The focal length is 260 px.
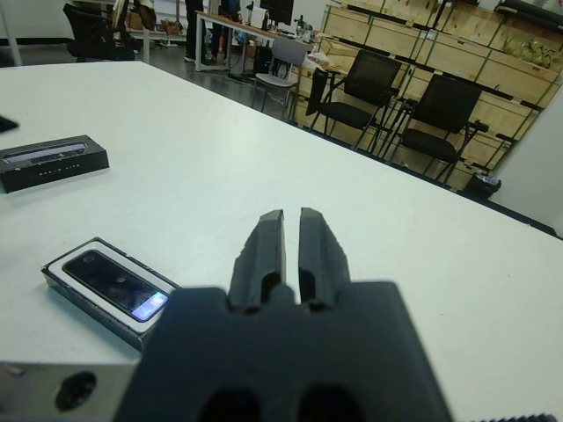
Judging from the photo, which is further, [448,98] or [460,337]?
[448,98]

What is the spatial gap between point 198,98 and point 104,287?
0.59 metres

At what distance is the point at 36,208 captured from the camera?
0.27m

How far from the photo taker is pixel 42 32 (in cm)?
257.0

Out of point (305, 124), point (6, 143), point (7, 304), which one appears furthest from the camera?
point (305, 124)

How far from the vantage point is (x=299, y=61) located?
2.39m

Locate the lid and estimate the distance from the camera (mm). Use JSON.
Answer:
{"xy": [53, 161], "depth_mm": 300}

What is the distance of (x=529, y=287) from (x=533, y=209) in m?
2.48

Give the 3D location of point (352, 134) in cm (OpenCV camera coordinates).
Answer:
(59.8, -88.6, 252.5)

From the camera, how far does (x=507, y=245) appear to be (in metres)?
0.45

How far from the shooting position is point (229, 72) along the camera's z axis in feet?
11.70

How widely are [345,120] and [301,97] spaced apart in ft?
2.43

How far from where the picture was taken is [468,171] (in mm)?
2337

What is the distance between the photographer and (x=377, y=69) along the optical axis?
219.3 cm

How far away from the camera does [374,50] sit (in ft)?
7.67

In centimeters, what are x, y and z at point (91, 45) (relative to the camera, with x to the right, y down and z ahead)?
(-146.7, -133.3, 187.8)

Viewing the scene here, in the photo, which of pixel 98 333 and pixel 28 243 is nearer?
pixel 98 333

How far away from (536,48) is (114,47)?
10.323 feet
